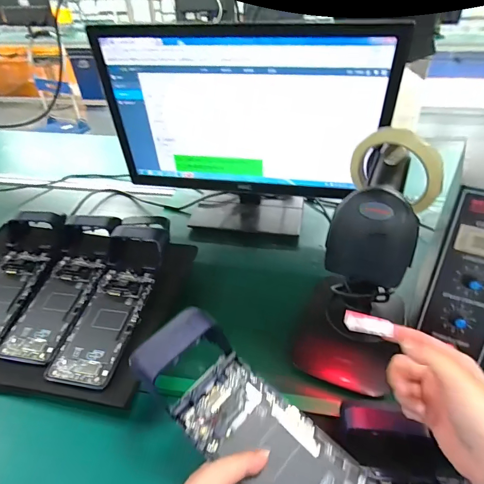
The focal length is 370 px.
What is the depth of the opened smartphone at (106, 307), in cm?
47.0
